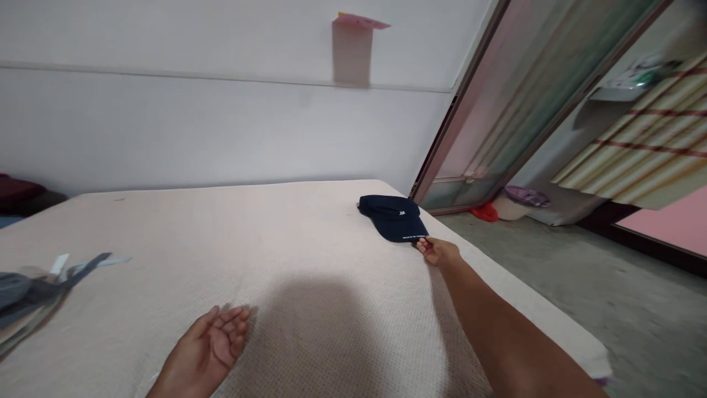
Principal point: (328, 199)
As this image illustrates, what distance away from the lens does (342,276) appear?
0.394 meters

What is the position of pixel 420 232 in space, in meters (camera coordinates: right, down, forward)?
(0.281, 0.132, 0.533)

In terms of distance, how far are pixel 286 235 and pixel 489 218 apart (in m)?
1.580

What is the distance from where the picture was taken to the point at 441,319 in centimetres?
32.2

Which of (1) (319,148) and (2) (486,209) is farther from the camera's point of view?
(2) (486,209)

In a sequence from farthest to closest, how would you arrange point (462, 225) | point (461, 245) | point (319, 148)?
point (462, 225), point (319, 148), point (461, 245)

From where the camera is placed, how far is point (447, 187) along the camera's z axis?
3.886 ft

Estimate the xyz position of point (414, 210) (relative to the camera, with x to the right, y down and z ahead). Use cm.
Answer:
(27.9, 4.8, 56.5)

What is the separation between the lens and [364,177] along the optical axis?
94.9 centimetres

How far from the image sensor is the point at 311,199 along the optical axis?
639 mm

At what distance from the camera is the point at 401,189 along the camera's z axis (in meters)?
1.074

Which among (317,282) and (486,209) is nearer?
(317,282)

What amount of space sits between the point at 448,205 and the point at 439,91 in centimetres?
104.3

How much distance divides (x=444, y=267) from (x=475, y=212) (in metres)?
1.347

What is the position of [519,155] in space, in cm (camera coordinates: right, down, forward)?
(122.7, -38.1, 112.2)

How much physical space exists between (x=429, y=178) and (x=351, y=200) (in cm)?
61.6

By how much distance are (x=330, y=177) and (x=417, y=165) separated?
50.3cm

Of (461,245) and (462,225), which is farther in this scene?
(462,225)

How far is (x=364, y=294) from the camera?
359 millimetres

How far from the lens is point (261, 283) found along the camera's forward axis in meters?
0.370

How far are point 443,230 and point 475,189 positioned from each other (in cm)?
99.2

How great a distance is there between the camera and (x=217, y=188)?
2.161ft

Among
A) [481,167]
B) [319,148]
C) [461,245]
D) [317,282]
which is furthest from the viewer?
[481,167]
